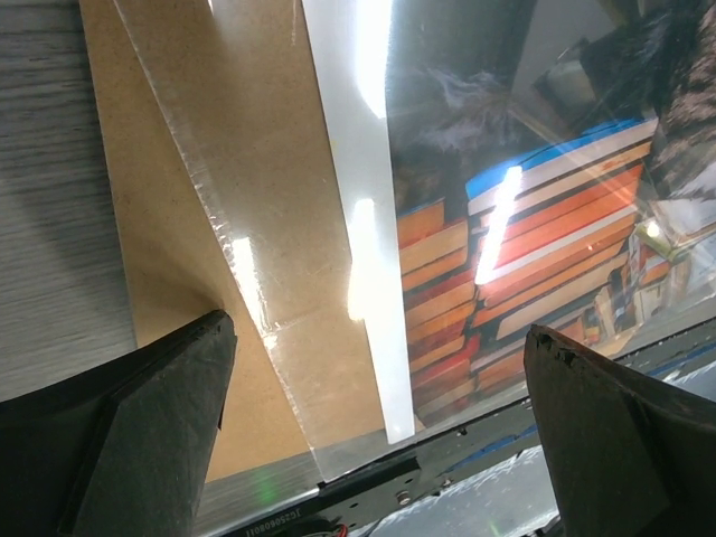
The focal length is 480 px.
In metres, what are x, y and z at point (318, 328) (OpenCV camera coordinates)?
(-0.014, 0.022, 0.182)

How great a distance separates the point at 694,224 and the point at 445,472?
9.68 inches

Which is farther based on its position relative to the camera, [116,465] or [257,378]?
[257,378]

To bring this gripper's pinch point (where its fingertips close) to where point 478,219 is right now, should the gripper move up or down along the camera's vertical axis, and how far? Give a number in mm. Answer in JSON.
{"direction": "up", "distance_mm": 36}

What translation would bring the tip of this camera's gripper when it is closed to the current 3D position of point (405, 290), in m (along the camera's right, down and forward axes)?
(0.012, -0.010, 0.037)

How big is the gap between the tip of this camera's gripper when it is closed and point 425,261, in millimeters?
41

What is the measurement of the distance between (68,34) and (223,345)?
8.1 cm

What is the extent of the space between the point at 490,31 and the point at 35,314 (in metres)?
0.142

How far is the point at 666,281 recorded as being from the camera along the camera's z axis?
11.21 inches

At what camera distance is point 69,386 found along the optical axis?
3.62 inches

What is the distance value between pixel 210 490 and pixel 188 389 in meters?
0.155

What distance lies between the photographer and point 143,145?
113 millimetres

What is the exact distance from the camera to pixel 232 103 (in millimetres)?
113

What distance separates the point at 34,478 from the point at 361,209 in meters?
0.105

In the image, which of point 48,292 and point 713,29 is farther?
point 713,29

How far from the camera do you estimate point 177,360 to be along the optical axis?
4.30 inches

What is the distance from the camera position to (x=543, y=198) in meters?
0.180

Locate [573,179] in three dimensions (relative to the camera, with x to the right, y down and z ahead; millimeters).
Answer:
(82, -34, 179)

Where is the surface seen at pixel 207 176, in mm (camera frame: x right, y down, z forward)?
(-38, -23, 124)

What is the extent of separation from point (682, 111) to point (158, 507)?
0.212 metres

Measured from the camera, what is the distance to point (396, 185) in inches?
5.82

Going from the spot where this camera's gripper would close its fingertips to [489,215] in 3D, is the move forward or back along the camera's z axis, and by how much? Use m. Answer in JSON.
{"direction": "forward", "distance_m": 0.025}

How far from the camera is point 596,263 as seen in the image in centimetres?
23.3

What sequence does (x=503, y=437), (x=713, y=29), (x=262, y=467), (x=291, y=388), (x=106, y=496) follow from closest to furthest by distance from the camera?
(x=106, y=496) → (x=713, y=29) → (x=291, y=388) → (x=262, y=467) → (x=503, y=437)

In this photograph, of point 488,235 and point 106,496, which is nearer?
point 106,496

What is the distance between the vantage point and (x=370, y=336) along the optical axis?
0.650ft

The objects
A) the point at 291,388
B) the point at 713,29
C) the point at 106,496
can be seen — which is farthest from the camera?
the point at 291,388
